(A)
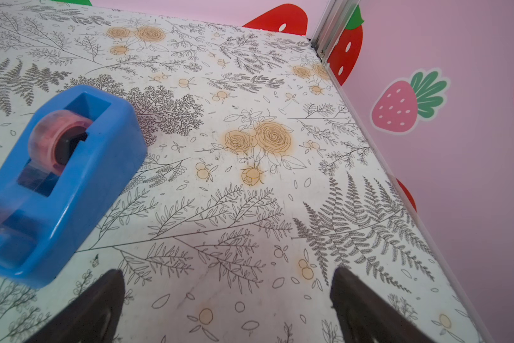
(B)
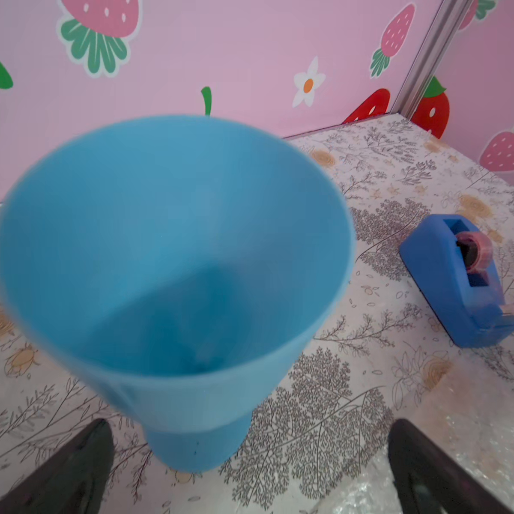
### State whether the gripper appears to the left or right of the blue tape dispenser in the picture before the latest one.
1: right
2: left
1

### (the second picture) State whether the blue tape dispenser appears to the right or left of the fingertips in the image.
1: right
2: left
1

